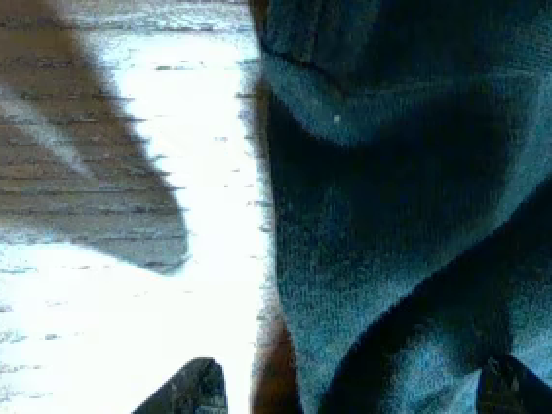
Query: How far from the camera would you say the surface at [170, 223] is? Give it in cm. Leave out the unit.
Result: 9.9
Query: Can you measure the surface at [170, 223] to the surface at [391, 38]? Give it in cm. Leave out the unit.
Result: 4.3
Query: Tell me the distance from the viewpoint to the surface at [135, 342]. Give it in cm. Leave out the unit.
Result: 11.3
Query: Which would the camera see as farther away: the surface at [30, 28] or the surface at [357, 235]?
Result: surface at [357, 235]
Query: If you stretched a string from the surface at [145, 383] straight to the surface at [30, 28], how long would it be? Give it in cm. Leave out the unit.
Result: 6.8
